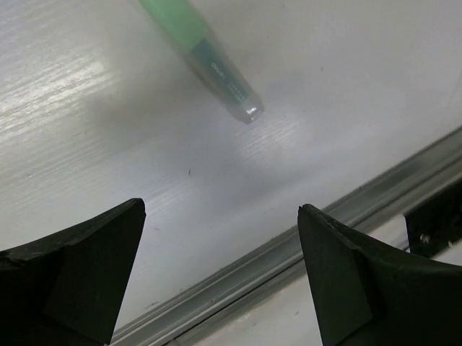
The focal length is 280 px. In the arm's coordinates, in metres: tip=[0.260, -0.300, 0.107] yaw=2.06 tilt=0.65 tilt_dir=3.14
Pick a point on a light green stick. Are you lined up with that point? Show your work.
Light green stick: at (193, 40)
Where the gripper would land, going straight down: (185, 161)
Offset right in the image ~ 0.007 m
Offset up in the image ~ 0.092 m
Image right, in the arm's axes = (cos(yaw), sin(yaw)) = (cos(2.06), sin(2.06)) = (-0.470, 0.883)
Image up, in the arm's axes = (-sin(yaw), cos(yaw)) = (-0.883, -0.470)
Move = offset right * image right + offset up * image up = 0.007 * (-0.470, 0.883) + 0.092 * (-0.883, -0.470) = (-0.085, -0.037) m
Goal = tip + move = (0.260, -0.300) + (-0.085, -0.037) = (0.175, -0.337) m
Distance to move = sqrt((-0.085)**2 + (-0.037)**2) = 0.093 m
Lined up (within 0.02 m)? 0.093 >= 0.02, so no
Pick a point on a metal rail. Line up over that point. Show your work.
Metal rail: at (289, 249)
Where the gripper would land, going straight down: (185, 161)
Offset right in the image ~ 0.111 m
Offset up in the image ~ -0.110 m
Image right, in the arm's axes = (cos(yaw), sin(yaw)) = (cos(2.06), sin(2.06)) = (-0.470, 0.883)
Image up, in the arm's axes = (-sin(yaw), cos(yaw)) = (-0.883, -0.470)
Move = offset right * image right + offset up * image up = 0.111 * (-0.470, 0.883) + (-0.110) * (-0.883, -0.470) = (0.045, 0.150) m
Goal = tip + move = (0.260, -0.300) + (0.045, 0.150) = (0.305, -0.150) m
Distance to move = sqrt(0.045**2 + 0.150**2) = 0.157 m
Lined up before the move (within 0.02 m)? 0.157 >= 0.02, so no
